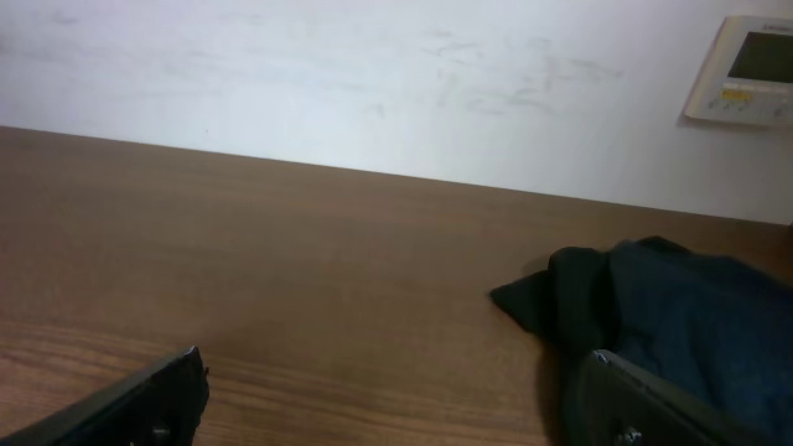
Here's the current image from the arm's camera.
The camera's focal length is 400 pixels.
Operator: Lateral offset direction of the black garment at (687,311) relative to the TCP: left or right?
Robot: Right
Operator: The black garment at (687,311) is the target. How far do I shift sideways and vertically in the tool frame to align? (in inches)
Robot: 8.7 in to the right, 4.6 in down
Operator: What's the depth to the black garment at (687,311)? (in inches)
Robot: 11.9 in
